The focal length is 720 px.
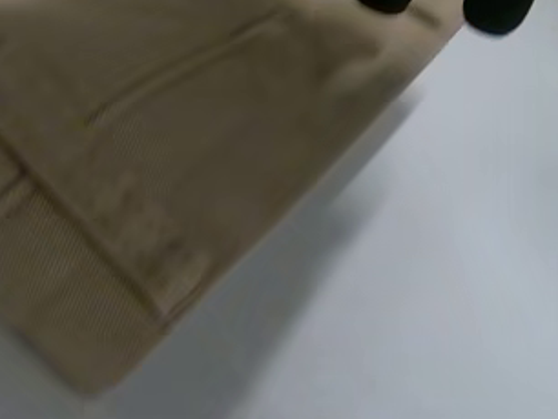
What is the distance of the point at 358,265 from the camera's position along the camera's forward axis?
0.209 m

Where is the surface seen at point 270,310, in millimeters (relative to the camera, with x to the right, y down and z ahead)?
(-2, 25, 179)

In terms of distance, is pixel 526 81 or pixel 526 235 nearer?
pixel 526 235

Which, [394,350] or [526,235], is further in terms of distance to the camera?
[526,235]

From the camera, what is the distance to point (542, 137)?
1.141 feet

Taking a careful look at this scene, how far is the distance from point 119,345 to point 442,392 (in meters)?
0.091

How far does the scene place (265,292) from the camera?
0.181 meters

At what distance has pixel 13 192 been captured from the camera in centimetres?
15.0

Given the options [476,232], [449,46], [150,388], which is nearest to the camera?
[150,388]

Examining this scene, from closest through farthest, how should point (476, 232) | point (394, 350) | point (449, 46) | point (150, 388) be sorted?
point (150, 388) → point (394, 350) → point (476, 232) → point (449, 46)

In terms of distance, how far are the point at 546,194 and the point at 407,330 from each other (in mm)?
136

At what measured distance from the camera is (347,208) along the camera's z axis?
0.736 ft

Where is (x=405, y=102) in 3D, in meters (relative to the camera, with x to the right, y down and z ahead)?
(0.050, -0.043, 0.293)

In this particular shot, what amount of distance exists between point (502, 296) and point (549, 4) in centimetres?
37.7

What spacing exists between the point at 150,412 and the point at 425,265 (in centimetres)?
11.2

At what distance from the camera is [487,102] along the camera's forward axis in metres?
0.341

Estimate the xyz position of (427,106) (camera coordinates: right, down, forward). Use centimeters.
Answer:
(6.0, -4.3, 30.3)

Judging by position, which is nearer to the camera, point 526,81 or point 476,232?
point 476,232

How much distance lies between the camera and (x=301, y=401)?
166 mm

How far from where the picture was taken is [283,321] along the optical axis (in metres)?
0.179

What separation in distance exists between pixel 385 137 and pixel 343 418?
124 mm

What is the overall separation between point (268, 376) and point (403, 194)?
10.3 cm

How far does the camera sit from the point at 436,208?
254 mm
